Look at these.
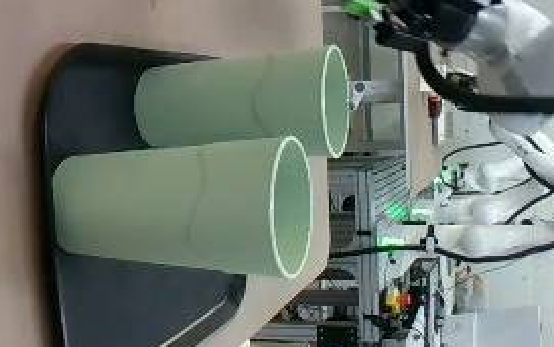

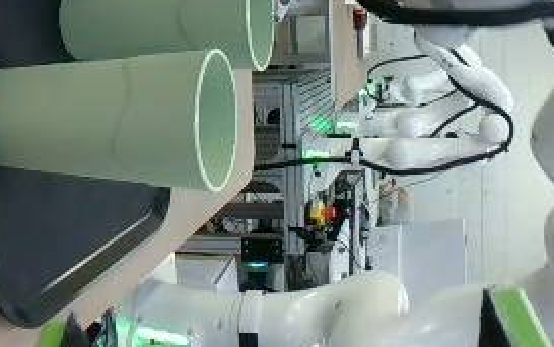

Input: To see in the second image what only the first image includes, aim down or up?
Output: Up.
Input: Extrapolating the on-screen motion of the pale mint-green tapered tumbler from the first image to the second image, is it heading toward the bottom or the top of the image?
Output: The top.
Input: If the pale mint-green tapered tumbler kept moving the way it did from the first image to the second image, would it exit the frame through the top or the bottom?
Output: The top.
